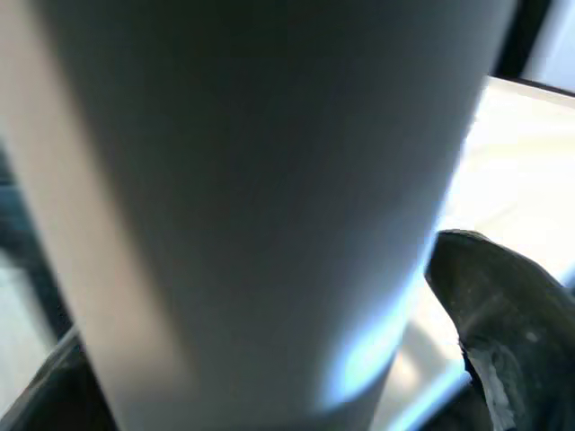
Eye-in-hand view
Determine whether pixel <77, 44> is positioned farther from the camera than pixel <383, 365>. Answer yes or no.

No.

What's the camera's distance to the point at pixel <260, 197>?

2.0 inches.

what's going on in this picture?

a smooth, out-of-focus object fills most of the view very close to the camera, with dark gripper parts at the lower edges and a bright, blurry background behind it.

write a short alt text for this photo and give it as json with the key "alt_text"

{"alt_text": "blurry close-up of a smooth grey object with a dark gripper finger at the lower right"}

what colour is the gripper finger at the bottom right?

it's black.

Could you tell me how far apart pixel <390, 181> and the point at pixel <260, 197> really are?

0.8 inches.

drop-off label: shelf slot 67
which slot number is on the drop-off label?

slot 67

